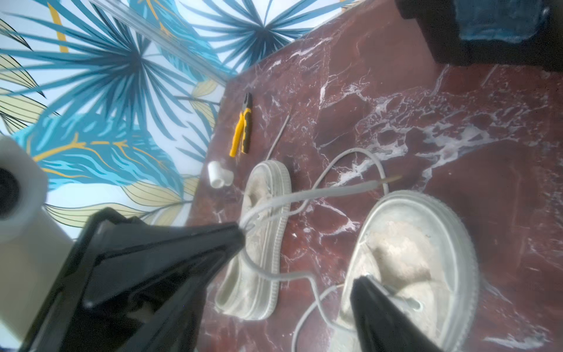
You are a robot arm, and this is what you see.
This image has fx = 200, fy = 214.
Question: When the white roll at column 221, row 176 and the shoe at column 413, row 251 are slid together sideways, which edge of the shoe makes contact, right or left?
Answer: left

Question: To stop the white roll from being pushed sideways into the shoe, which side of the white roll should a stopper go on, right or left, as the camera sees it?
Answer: right

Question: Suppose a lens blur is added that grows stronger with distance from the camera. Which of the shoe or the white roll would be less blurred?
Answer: the shoe

